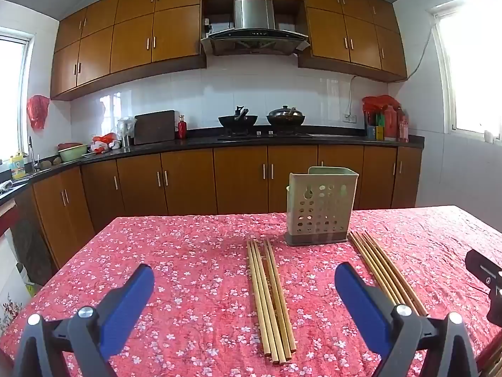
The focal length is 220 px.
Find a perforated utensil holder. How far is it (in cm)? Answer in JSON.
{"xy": [320, 195], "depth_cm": 37.3}
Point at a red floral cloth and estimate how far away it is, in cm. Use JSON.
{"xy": [192, 365], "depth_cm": 17.8}
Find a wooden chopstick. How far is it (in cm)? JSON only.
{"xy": [275, 267], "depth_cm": 33.9}
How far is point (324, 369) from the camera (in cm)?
16.5
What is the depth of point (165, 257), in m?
0.379
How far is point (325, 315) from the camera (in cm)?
23.9
